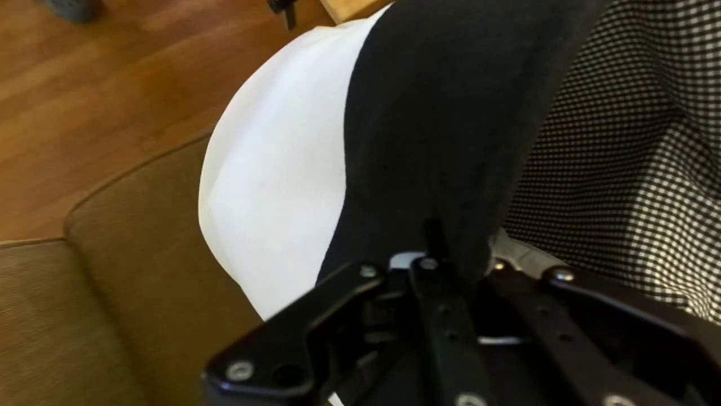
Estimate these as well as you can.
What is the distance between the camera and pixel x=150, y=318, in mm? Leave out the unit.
712
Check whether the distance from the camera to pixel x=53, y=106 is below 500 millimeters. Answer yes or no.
No.
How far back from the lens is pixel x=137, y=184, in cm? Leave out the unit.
72.1
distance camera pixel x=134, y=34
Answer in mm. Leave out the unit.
1250
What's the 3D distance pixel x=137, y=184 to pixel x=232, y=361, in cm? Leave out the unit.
73.5
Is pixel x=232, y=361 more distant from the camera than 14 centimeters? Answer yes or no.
No.
